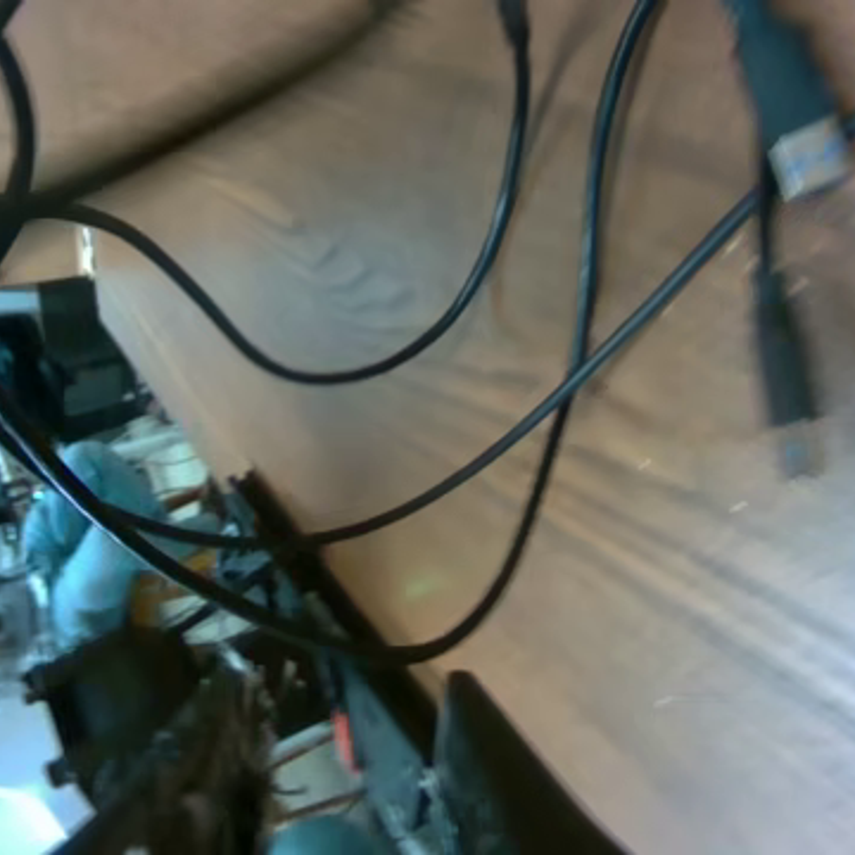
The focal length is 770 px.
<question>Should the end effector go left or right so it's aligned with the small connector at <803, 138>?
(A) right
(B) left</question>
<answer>(A)</answer>
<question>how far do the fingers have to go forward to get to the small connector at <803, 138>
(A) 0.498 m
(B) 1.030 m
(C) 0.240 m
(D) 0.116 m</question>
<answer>(D)</answer>
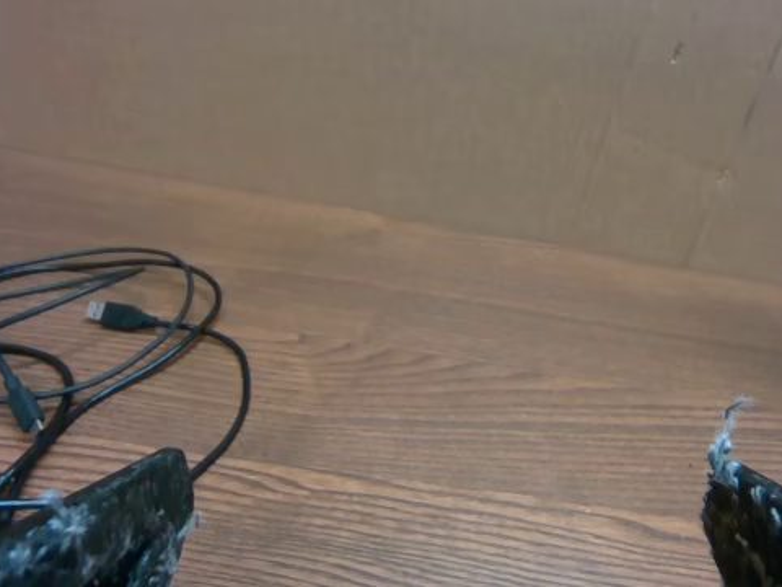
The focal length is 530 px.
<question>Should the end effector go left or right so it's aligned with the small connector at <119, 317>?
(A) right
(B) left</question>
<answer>(B)</answer>
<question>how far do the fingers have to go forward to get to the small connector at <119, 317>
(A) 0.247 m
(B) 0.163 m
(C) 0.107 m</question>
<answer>(A)</answer>
